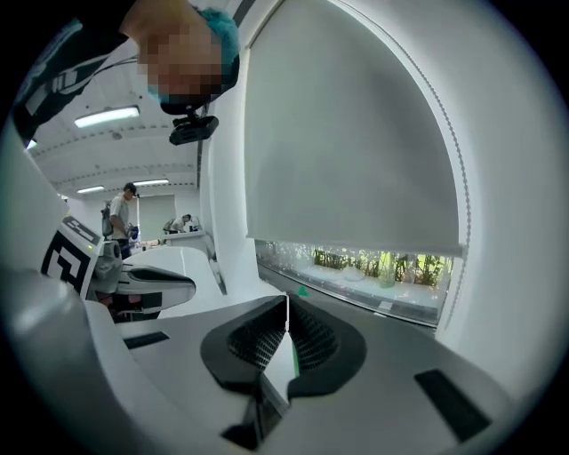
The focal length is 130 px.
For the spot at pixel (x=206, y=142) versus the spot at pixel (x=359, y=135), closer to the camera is the spot at pixel (x=359, y=135).
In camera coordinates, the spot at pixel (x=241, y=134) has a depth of 69.9 centimeters.
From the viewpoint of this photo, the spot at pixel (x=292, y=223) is 39.0 centimeters away.
